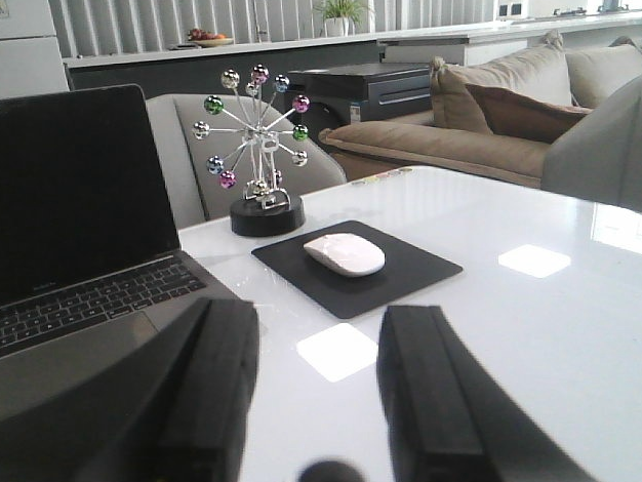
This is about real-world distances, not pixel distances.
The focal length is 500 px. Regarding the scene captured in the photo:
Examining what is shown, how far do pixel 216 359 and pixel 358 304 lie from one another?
1.326 feet

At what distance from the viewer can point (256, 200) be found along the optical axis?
0.682m

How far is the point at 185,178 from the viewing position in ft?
2.800

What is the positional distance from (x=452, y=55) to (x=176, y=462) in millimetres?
2199

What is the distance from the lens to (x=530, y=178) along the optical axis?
116.1 cm

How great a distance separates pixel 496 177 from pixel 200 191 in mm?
738

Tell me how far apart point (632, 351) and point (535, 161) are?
84.0 cm

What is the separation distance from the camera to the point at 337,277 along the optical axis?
54.4 centimetres

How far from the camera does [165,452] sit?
0.075m

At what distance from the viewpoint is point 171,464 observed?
2.93 inches

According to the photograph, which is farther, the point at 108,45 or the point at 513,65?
the point at 108,45

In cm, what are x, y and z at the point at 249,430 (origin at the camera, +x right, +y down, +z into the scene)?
(-4.9, 13.0, 35.5)

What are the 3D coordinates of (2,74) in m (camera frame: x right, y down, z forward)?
(-1.548, -0.811, 2.434)

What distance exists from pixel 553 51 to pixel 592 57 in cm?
22.8

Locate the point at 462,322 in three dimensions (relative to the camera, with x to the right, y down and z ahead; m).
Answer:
(0.127, 0.073, 0.458)

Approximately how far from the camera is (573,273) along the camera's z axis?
1.726 feet

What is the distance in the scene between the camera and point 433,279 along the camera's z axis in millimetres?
530

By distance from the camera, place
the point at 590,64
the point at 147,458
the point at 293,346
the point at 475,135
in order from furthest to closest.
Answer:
the point at 590,64
the point at 475,135
the point at 293,346
the point at 147,458

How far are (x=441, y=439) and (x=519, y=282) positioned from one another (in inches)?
18.80

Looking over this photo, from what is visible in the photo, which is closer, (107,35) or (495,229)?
(495,229)

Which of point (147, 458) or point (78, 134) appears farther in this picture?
point (78, 134)

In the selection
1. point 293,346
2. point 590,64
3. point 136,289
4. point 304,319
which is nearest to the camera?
point 293,346

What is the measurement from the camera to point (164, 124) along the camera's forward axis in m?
0.840
